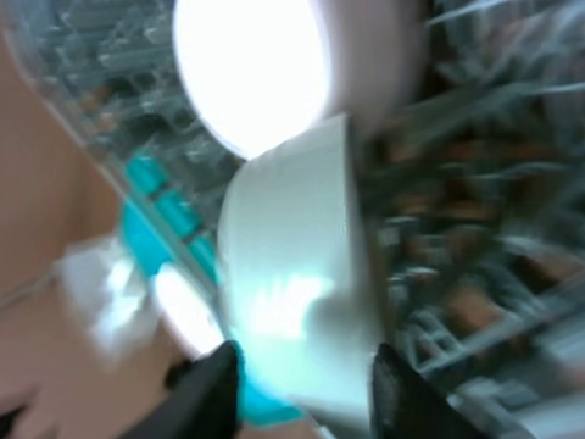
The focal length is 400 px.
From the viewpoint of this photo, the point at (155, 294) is 76 cm away.
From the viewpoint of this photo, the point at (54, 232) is 91 cm away.
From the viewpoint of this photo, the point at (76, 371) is 112 cm away.
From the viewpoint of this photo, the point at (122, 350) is 112 cm away.
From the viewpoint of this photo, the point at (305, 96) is 17 cm away.
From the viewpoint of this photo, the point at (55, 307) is 117 cm away.
